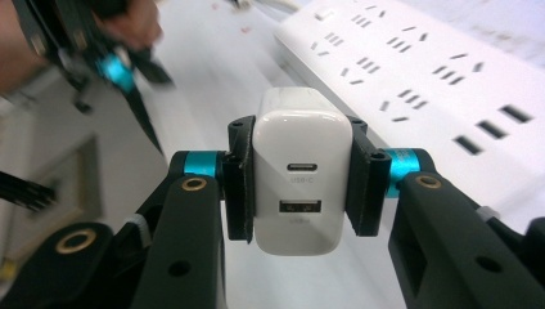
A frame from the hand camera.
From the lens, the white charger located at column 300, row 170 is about 3.7 inches away.
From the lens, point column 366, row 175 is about 3.3 inches away.
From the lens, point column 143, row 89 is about 13.5 inches away.
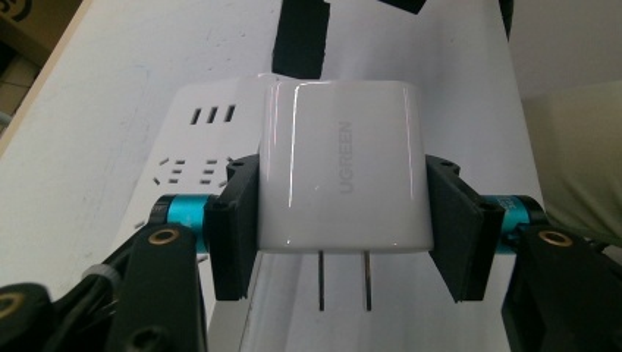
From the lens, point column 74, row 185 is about 11.2 inches away.
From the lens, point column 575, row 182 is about 10.8 inches away.
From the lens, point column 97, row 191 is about 10.5 inches away.
